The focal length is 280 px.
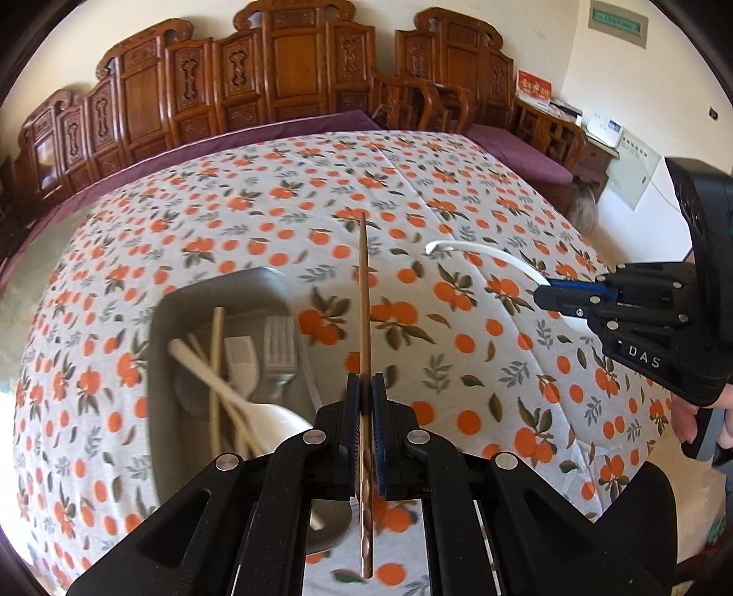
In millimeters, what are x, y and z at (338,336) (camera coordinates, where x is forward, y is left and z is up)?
(247, 24, -22)

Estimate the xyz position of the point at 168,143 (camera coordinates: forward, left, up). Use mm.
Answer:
(839, 868, 740)

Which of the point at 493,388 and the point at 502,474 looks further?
the point at 493,388

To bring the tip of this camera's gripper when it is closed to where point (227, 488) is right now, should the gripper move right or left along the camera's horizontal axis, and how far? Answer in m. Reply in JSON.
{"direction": "left", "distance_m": 0.032}

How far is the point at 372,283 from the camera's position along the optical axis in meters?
0.287

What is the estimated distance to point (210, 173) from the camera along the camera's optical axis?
1.426ft

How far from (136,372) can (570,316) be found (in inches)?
14.45

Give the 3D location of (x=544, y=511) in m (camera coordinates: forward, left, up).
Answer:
(0.043, -0.041, -0.046)

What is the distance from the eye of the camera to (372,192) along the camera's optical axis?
396mm

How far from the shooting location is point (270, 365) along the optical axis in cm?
22.3

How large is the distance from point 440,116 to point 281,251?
0.845 m

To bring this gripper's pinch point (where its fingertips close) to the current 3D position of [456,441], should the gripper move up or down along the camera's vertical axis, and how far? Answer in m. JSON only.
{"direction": "down", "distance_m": 0.066}

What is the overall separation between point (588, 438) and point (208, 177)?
2.227 ft

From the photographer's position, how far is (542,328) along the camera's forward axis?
0.267m

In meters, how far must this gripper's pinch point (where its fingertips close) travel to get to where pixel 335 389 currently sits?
0.095

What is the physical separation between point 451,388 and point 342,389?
0.091m

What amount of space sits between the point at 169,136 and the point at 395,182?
1.137 metres

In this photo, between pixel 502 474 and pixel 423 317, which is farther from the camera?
pixel 423 317

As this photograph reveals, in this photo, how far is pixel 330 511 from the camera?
0.160 metres

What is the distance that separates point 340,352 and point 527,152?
3.966 ft

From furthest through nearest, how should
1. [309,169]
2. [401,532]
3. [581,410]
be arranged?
[309,169], [581,410], [401,532]

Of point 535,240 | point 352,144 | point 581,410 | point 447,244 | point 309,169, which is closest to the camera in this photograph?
point 581,410

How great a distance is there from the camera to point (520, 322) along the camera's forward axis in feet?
0.884

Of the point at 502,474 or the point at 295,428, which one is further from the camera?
the point at 295,428

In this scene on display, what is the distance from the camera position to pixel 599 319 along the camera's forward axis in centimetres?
12.2

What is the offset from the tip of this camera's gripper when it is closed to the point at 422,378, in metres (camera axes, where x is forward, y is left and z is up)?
(0.098, -0.047, -0.020)

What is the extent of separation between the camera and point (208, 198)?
37.8 cm
